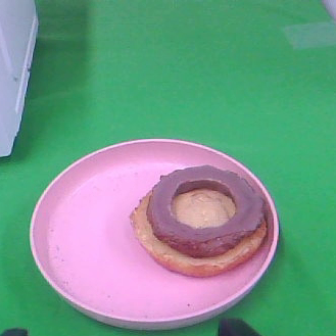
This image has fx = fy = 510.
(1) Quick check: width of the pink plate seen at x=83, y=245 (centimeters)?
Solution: approximately 21.1 centimeters
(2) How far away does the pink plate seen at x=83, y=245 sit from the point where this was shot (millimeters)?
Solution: approximately 462 millimeters
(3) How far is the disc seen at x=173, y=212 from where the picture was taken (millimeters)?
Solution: approximately 437 millimeters
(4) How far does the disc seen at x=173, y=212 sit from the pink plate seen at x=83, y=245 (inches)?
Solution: approximately 3.4 inches
